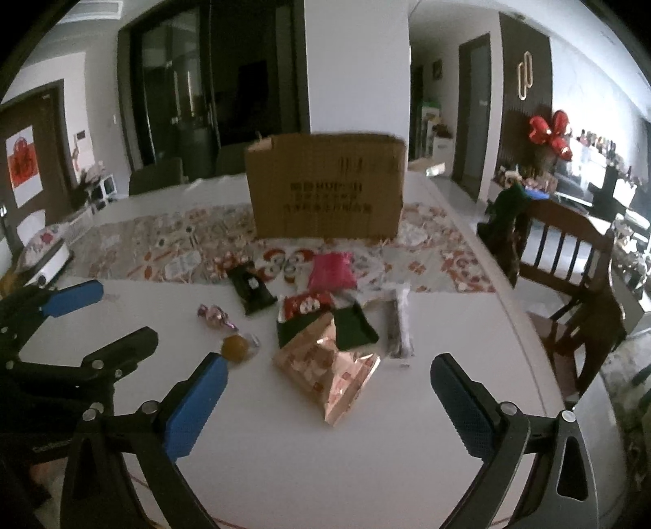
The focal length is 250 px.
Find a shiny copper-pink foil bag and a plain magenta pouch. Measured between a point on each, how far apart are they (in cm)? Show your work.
Shiny copper-pink foil bag: at (330, 366), depth ≈ 17.6 cm
Plain magenta pouch: at (330, 270), depth ≈ 29.6 cm
Offset across the image ≈ 7.5 cm
Depth offset = 29.6 − 17.6 = 12.0 cm
Total distance = √(offset across the image² + depth offset²) = √(7.5² + 12.0²) = 14.2 cm
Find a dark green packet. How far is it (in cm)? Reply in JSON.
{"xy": [354, 328], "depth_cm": 23.8}
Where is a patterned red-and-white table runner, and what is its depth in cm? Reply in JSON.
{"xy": [163, 243], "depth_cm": 42.3}
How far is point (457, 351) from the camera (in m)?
0.219
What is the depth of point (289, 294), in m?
0.296
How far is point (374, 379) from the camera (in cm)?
20.6
